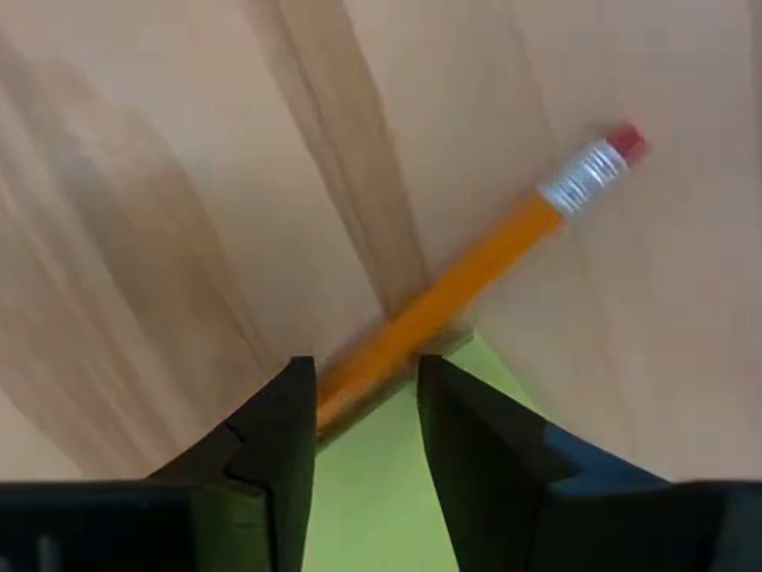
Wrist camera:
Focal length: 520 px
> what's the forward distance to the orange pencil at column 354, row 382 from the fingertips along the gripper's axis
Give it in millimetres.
9 millimetres.
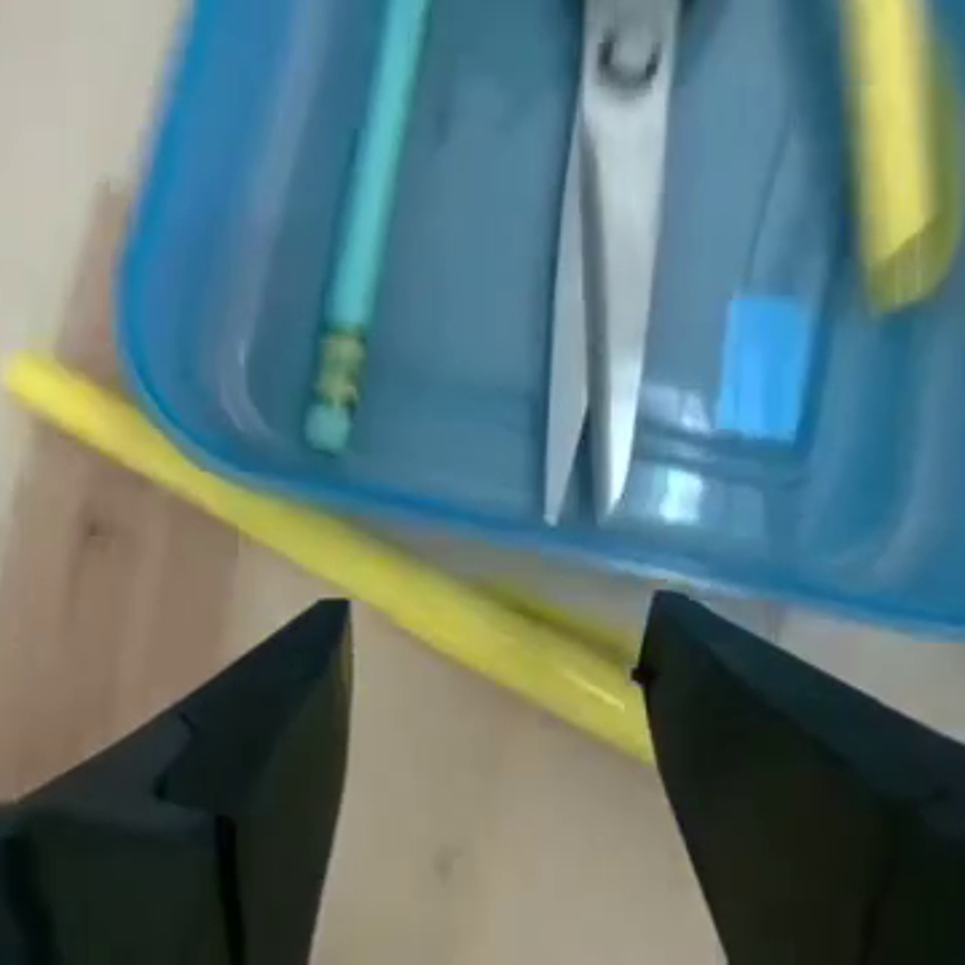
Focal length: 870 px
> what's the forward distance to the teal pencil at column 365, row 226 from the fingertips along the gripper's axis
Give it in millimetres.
63 millimetres.
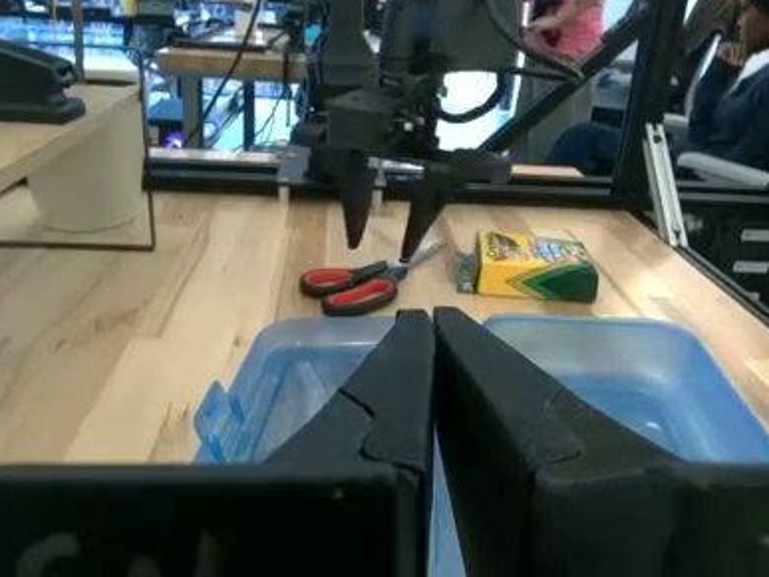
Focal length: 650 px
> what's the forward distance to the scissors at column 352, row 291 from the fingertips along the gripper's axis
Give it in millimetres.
375 millimetres.
